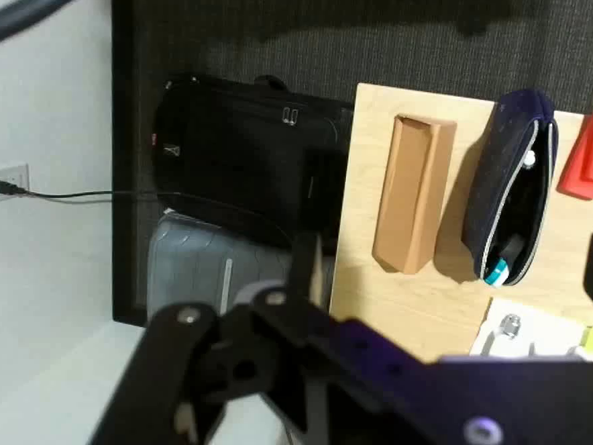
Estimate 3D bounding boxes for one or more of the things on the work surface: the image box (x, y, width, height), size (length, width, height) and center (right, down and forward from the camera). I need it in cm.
- dark blue pencil case: [462, 89, 96, 198]; [18.0, 6.1, 13.5]; [20.1, -3.7, 45.8] cm
- brown cardboard box: [373, 115, 84, 159]; [16.7, 6.7, 7.0]; [12.4, -3.0, 51.9] cm

